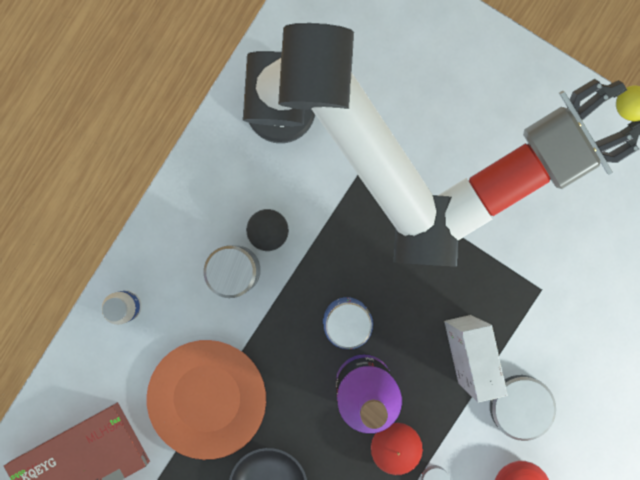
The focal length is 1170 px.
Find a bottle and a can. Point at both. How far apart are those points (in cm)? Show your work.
Bottle: at (121, 307), depth ≈ 148.7 cm
Can: at (524, 408), depth ≈ 154.4 cm
Offset across the image ≈ 54.1 cm
Depth offset = 154.4 - 148.7 = 5.7 cm
Distance = √(offset across the image² + depth offset²) = √(54.1² + 5.7²) = 54.4 cm
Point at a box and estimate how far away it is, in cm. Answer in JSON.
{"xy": [476, 358], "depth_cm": 138.5}
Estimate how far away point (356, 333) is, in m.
1.475
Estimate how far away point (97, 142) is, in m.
2.410
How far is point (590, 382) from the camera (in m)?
1.580
